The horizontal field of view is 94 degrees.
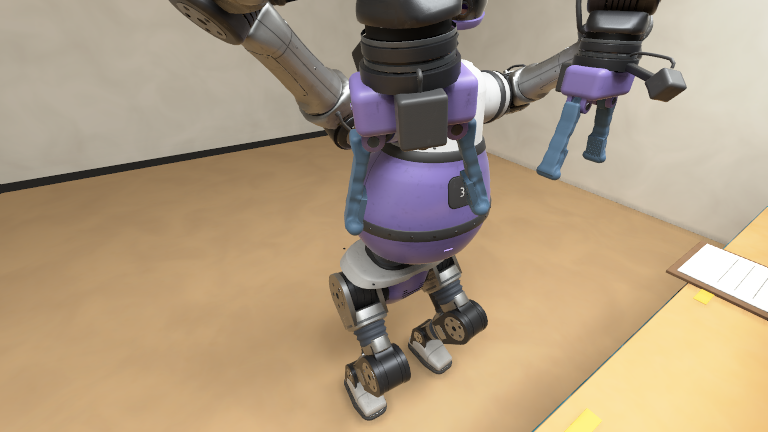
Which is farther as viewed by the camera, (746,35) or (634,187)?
(634,187)

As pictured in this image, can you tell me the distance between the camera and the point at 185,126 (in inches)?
132.96

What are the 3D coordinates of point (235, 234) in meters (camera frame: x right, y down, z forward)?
(-0.947, 0.118, 2.299)

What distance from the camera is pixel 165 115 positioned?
10.650 ft

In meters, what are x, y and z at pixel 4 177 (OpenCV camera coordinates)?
(-2.948, -0.299, 2.800)

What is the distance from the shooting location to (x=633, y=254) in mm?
2236

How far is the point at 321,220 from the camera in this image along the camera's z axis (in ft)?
8.13

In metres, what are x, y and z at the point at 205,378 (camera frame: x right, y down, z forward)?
(-0.704, 0.641, 1.421)

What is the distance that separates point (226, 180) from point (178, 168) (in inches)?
21.52

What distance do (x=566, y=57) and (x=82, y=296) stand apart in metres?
2.26

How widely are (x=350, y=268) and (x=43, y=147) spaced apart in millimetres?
3209

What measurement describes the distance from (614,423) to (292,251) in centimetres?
186.4

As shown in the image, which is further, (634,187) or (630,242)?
(634,187)

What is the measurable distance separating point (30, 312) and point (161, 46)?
230.5 cm

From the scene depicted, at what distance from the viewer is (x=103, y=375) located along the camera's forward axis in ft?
4.66

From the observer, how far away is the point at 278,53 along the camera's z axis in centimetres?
49.3

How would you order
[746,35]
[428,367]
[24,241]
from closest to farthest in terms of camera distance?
1. [428,367]
2. [746,35]
3. [24,241]

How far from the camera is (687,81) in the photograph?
2288 mm

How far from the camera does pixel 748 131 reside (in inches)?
83.65

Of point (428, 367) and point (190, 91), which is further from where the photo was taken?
point (190, 91)

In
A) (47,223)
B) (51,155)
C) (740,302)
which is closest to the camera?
(740,302)

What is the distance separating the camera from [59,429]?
1.24 meters

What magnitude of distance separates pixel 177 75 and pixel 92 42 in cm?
59.1
